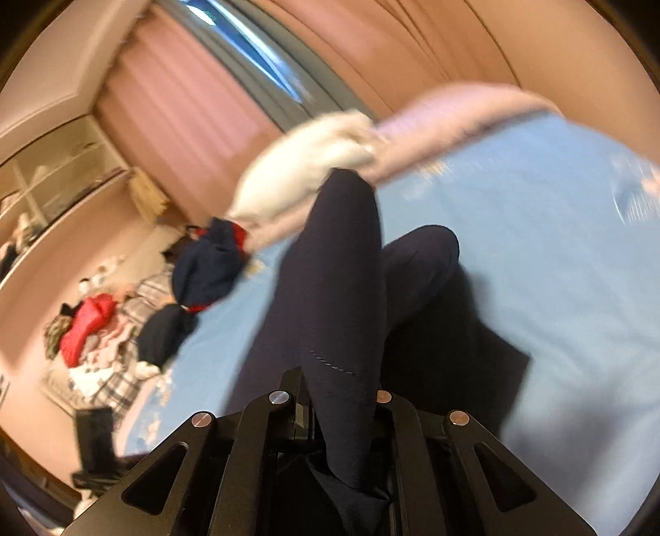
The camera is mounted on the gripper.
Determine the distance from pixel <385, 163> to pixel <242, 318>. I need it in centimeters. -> 54.7 centimeters
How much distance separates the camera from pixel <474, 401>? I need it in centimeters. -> 15.0 centimeters
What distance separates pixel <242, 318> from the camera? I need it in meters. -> 0.561 meters
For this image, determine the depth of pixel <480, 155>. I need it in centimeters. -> 43.6 centimeters
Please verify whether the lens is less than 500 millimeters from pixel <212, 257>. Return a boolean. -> False
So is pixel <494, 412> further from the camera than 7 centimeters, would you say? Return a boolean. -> True
